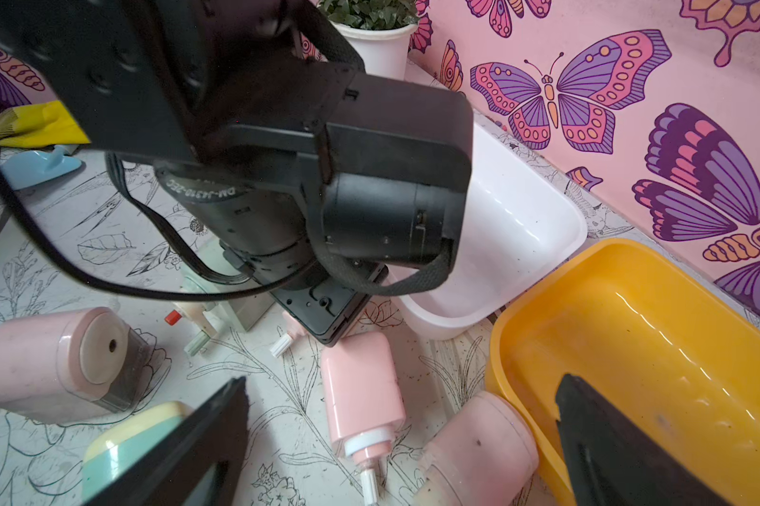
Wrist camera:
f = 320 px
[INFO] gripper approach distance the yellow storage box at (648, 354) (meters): 0.19
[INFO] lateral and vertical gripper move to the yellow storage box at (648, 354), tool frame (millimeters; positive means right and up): (262, -192)
